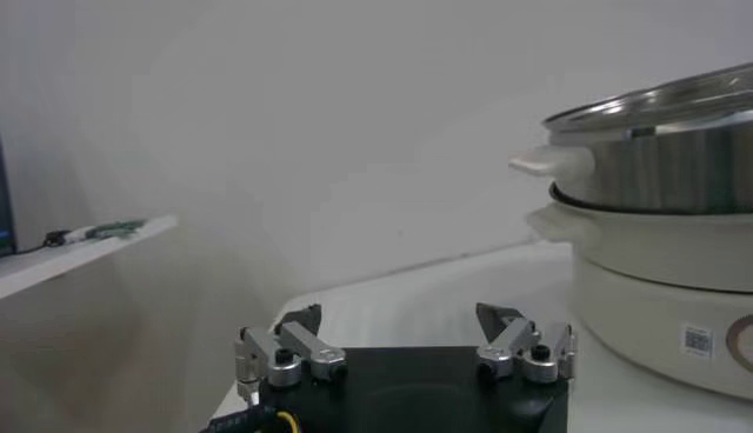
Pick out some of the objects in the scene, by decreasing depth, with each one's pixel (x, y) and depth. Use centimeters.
1. black monitor: [7, 233]; 57.2 cm
2. white electric steamer pot: [652, 190]; 26.5 cm

